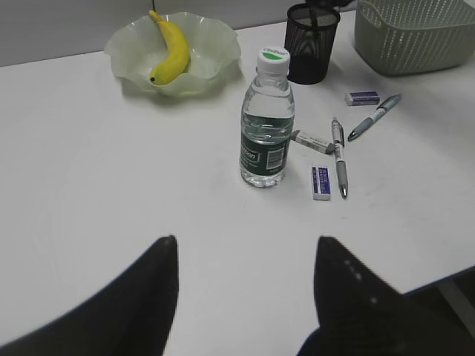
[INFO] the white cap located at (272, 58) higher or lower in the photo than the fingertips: higher
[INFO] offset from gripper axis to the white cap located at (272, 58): 0.03 m to the right, 0.05 m up
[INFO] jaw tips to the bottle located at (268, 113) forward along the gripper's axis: 0.27 m
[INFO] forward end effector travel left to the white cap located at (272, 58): 0.26 m
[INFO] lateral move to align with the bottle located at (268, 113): 0.03 m to the right
